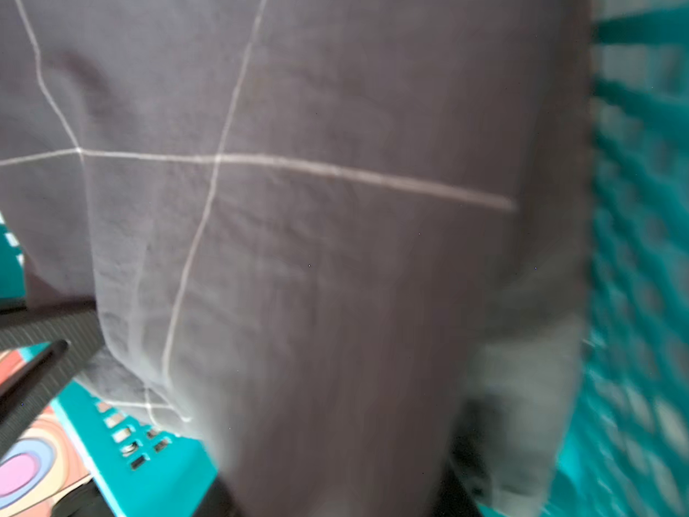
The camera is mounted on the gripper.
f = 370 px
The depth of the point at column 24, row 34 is 3.6 inches.
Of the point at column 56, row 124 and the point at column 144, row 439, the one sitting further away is the point at column 144, row 439.
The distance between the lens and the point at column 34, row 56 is 3.7 inches.
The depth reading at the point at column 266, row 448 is 2.9 inches.
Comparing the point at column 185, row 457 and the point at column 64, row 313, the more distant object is the point at column 185, row 457.
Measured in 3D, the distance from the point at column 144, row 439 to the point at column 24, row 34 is 9.1 inches.
